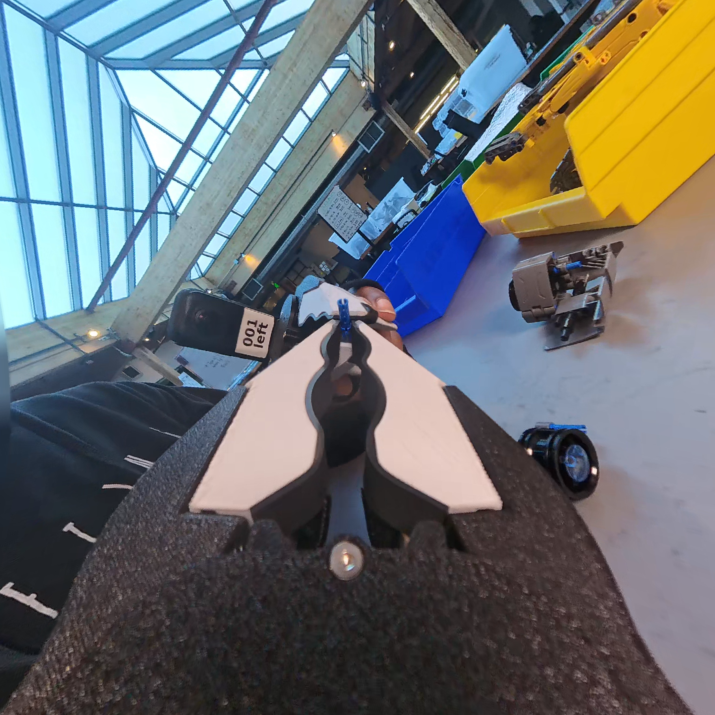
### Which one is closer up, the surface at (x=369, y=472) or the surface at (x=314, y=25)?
the surface at (x=369, y=472)

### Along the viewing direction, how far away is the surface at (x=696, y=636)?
approximately 0.10 m

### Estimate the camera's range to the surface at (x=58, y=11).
approximately 3.46 m

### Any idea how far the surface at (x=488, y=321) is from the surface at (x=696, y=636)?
approximately 0.27 m

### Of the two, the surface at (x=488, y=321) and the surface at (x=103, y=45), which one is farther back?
the surface at (x=103, y=45)

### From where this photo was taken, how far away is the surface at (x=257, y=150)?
approximately 4.69 m

